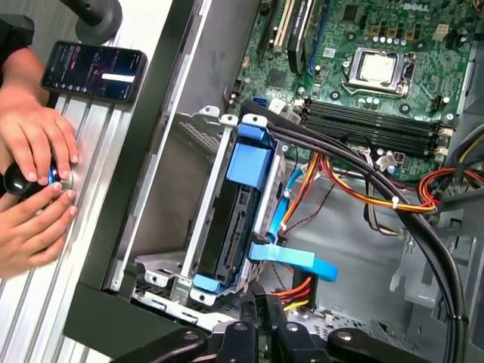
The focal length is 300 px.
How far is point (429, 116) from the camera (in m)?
0.317
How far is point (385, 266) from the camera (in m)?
0.319
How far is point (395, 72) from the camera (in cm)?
32.7
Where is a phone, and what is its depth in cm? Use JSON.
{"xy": [104, 73], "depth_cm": 42.4}
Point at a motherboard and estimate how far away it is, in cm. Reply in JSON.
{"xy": [364, 72], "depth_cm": 33.5}
